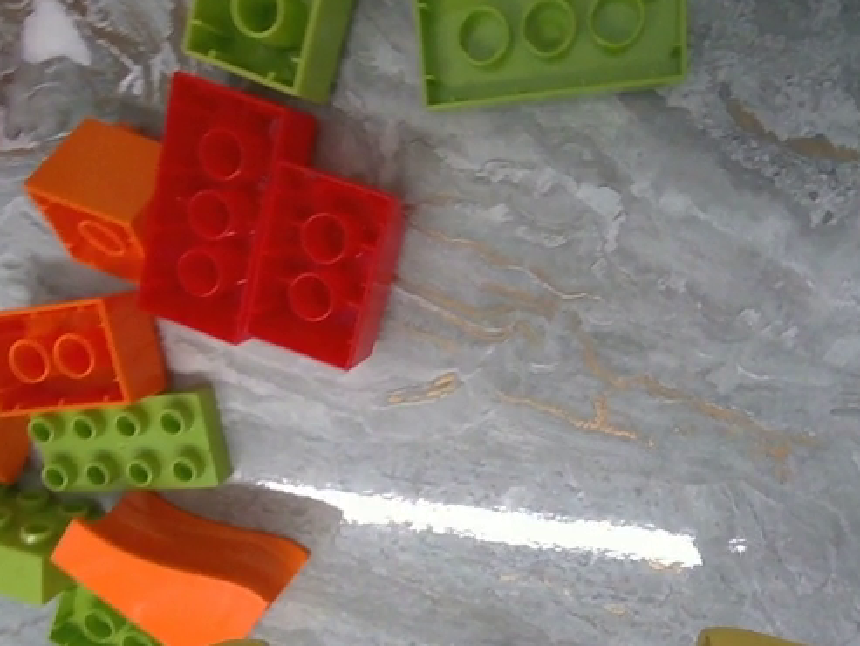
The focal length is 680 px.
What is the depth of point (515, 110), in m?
0.179
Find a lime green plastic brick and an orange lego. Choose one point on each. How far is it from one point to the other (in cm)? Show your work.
Lime green plastic brick: at (496, 46), depth ≈ 16.6 cm
Orange lego: at (192, 578), depth ≈ 20.3 cm
Gap in the image plane ≈ 16.6 cm
Depth gap = 20.3 − 16.6 = 3.7 cm
Total distance = √(gap in the image plane² + depth gap²) = √(16.6² + 3.7²) = 17.0 cm
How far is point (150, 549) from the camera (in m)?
0.210
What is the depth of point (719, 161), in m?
0.174
